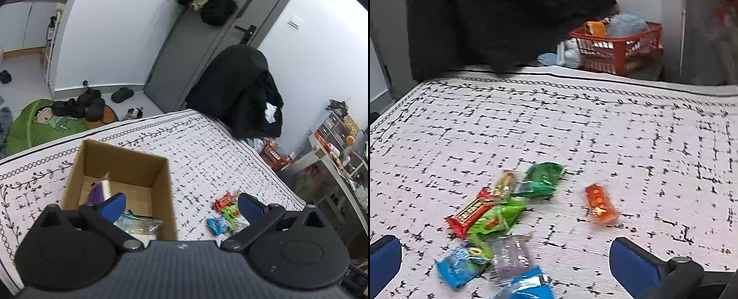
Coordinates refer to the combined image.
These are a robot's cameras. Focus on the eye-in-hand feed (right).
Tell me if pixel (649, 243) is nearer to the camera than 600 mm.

yes

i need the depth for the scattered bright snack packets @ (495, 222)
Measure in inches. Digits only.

13.6

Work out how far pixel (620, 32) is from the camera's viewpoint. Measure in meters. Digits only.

0.664

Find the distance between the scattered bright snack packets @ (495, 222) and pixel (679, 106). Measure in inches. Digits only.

13.1

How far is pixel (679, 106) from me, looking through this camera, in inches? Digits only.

19.7

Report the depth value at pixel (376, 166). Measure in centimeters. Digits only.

47.9

